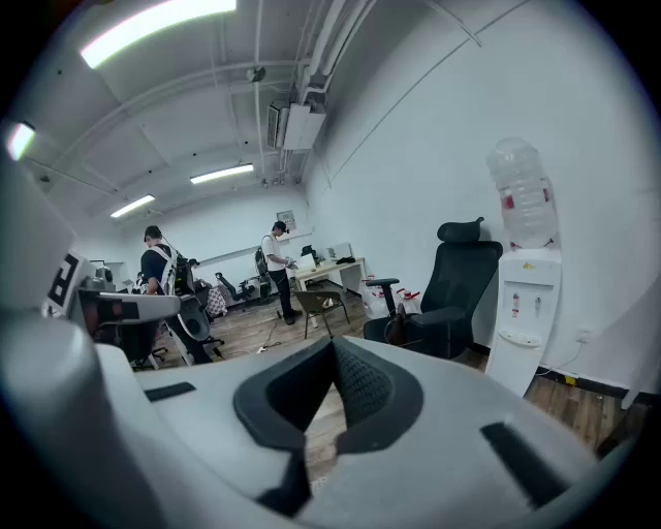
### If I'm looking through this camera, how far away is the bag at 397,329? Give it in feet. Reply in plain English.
The photo places the bag at 397,329 at a depth of 2.4 ft.

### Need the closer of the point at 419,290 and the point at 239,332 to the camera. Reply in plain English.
Of the point at 419,290 and the point at 239,332, nearest the camera position is the point at 419,290.

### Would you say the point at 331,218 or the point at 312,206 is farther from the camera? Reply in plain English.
In this photo, of the point at 331,218 and the point at 312,206, the more distant one is the point at 312,206.

